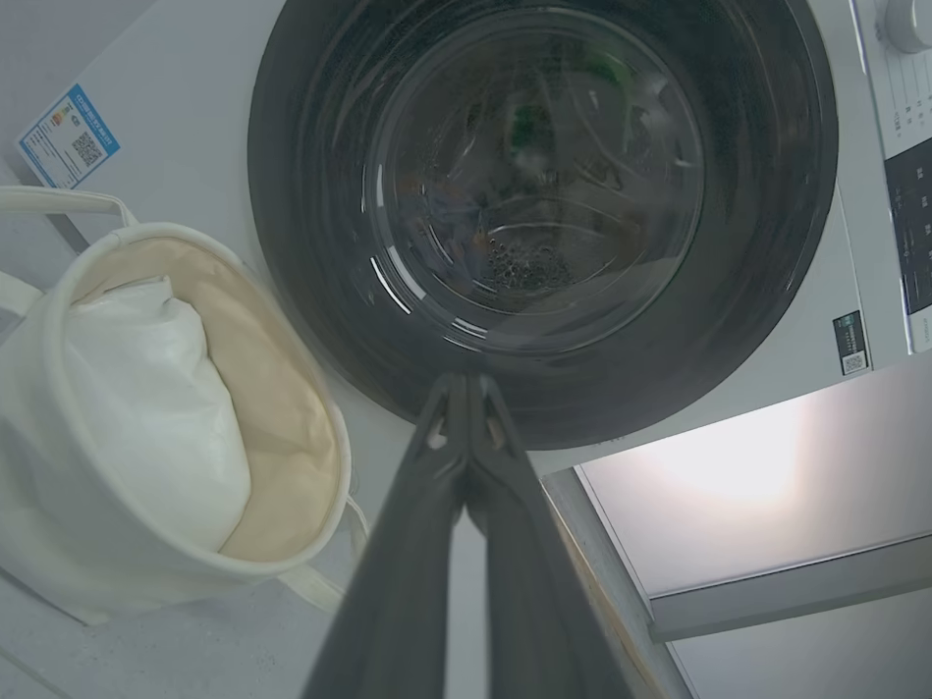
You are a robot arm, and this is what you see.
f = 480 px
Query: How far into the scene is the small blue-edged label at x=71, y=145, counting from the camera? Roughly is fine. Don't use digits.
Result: Forty-eight centimetres.
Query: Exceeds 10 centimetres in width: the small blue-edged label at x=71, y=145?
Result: No.
